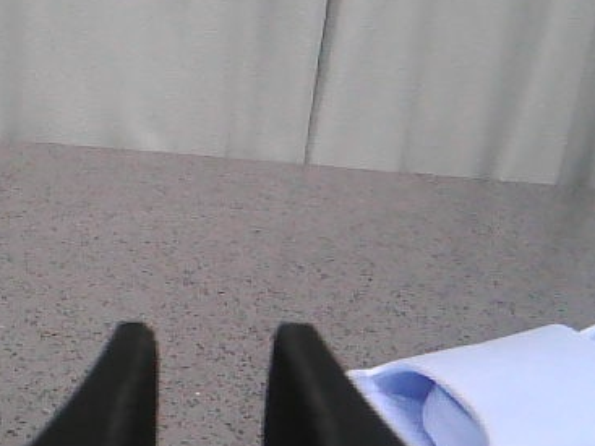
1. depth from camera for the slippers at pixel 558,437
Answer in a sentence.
The z-distance from the camera to the slippers at pixel 558,437 is 11.0 in.
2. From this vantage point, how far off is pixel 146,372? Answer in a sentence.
The camera sees pixel 146,372 at a depth of 4.0 in.
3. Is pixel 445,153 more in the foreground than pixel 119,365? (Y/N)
N
